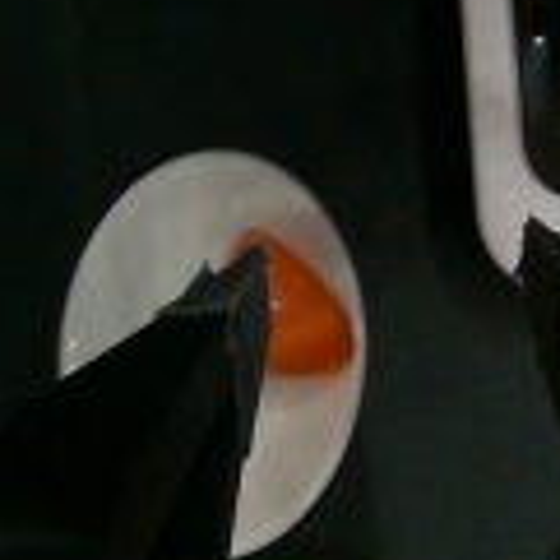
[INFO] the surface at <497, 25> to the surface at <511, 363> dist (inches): 3.3
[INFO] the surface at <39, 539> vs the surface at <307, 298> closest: surface at <39, 539>
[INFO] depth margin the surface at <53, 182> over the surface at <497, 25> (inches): 1.7
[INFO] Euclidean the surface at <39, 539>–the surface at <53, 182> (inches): 7.7
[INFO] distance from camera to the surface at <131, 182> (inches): 10.1
